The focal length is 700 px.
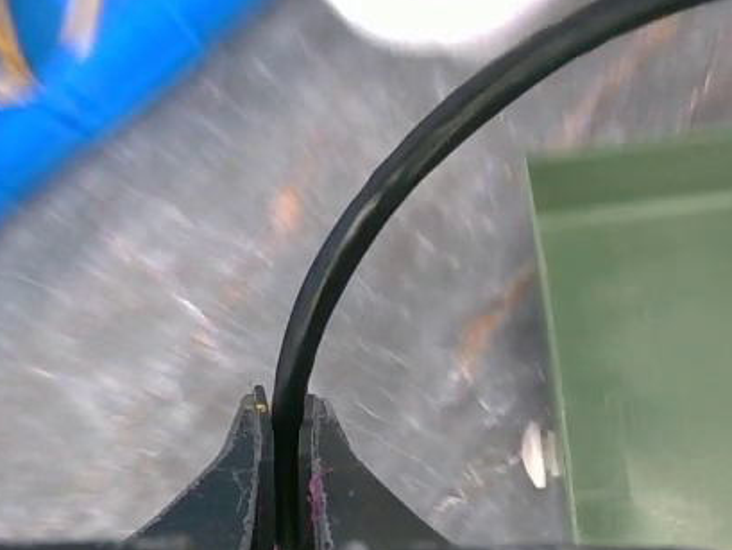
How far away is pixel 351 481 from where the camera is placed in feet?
0.317

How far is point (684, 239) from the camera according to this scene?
0.267 meters

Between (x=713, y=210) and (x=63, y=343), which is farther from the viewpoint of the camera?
(x=63, y=343)

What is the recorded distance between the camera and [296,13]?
332 millimetres

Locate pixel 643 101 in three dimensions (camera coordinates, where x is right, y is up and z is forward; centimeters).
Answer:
(10.6, 6.6, 28.4)

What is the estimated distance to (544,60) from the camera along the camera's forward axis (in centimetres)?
10.7

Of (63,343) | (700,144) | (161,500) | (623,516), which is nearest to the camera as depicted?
(700,144)

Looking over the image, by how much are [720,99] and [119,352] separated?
0.889 feet

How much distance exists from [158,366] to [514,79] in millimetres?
246

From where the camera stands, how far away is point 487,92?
0.357 feet

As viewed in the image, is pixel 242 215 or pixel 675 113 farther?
pixel 242 215

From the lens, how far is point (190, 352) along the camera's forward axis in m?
0.309

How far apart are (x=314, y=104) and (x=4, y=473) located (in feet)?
0.758

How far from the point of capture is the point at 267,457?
0.348 feet

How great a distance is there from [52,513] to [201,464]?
0.081m

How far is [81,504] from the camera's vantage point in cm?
30.7

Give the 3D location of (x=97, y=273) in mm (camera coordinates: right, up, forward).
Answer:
(-131, 1, 331)

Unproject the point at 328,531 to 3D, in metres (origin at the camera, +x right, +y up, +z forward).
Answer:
(-0.004, -0.029, 0.078)

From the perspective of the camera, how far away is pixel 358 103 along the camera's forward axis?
314mm

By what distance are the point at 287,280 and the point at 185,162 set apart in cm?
8.1

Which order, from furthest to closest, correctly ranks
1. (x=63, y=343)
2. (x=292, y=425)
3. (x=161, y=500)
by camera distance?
1. (x=63, y=343)
2. (x=161, y=500)
3. (x=292, y=425)

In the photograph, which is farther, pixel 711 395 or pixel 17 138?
pixel 17 138

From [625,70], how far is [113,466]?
0.274m
